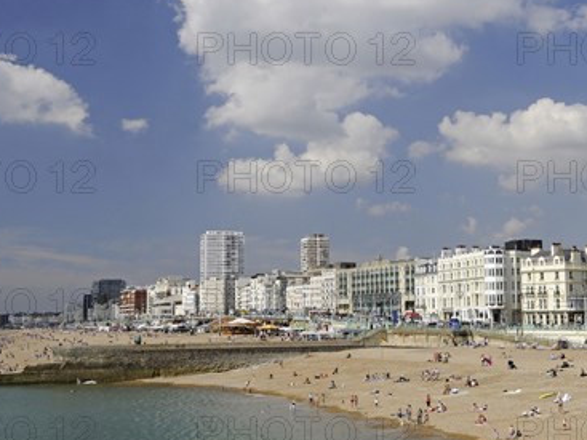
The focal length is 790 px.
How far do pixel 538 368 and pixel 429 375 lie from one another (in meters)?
9.10

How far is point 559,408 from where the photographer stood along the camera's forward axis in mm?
46713

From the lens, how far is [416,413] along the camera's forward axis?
5223 centimetres

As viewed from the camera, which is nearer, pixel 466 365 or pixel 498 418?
pixel 498 418

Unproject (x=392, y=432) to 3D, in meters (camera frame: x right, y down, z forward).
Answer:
(6.02, 12.90, 47.81)

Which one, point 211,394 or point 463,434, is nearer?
point 463,434

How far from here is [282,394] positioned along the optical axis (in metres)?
71.0

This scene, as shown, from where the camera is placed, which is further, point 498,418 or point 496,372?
point 496,372

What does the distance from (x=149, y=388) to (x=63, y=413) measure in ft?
60.5

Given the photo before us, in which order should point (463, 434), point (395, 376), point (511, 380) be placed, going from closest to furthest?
point (463, 434)
point (511, 380)
point (395, 376)

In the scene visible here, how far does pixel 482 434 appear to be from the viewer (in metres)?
44.2

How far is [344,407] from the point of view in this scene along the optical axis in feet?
198

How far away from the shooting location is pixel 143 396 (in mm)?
72995

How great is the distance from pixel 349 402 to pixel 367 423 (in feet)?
29.5

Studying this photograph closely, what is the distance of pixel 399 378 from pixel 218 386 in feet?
64.2

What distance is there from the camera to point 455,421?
4855 centimetres

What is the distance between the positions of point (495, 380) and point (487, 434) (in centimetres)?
1803

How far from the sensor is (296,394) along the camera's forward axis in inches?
2749

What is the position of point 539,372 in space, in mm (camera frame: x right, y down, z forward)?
(19778, 12235, 62531)

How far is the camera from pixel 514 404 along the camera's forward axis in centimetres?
5066

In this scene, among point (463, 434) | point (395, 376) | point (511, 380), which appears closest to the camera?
point (463, 434)

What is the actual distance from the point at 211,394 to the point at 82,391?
13.5 meters

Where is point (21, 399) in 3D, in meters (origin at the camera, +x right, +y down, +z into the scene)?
(-23.70, 15.71, 71.58)
